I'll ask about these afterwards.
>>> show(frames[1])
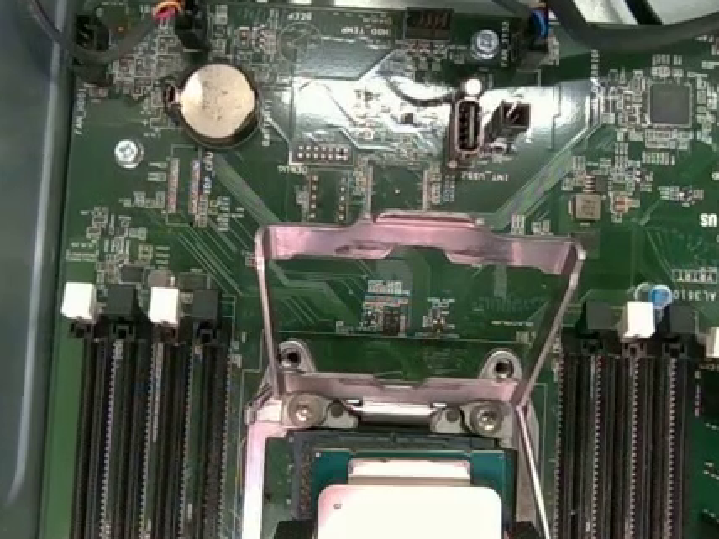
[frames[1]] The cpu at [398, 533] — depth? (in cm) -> 14.9 centimeters
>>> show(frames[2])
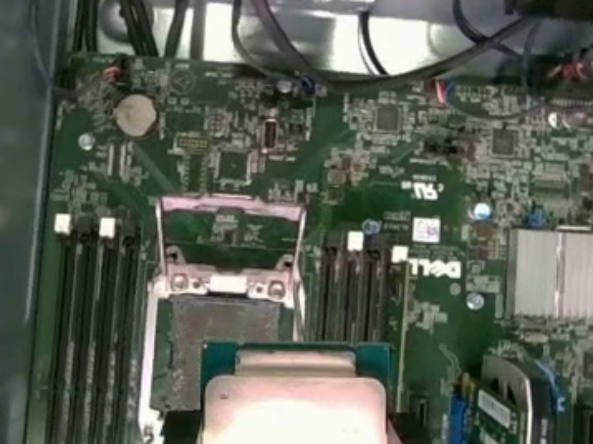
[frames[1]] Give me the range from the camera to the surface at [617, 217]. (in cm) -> 17.9 centimeters
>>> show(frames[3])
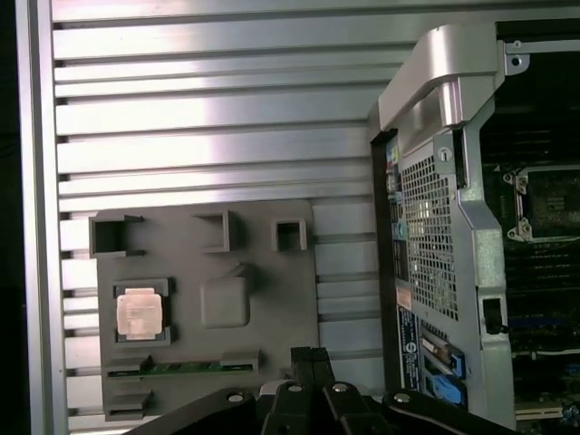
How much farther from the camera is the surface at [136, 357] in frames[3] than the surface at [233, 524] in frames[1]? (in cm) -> 18.3 centimeters
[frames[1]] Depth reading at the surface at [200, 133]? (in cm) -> 17.3 centimeters
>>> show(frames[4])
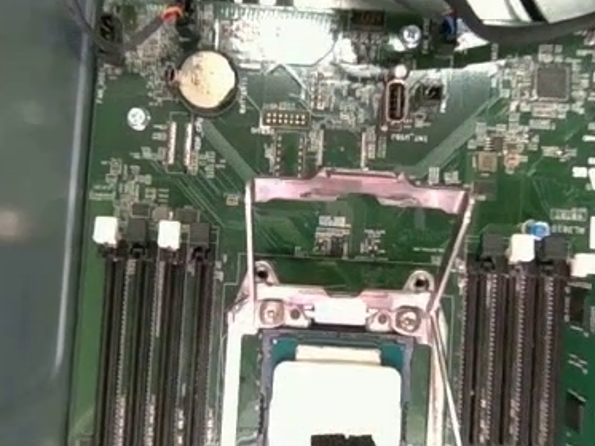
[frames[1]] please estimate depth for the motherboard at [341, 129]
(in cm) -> 18.0 centimeters
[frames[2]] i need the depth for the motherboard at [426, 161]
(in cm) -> 32.6 centimeters
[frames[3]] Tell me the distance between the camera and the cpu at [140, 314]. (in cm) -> 34.3 centimeters
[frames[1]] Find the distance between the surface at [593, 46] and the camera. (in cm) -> 16.8 centimeters
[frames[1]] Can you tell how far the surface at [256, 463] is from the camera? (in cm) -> 17.2 centimeters
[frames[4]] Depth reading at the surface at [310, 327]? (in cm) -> 21.7 centimeters
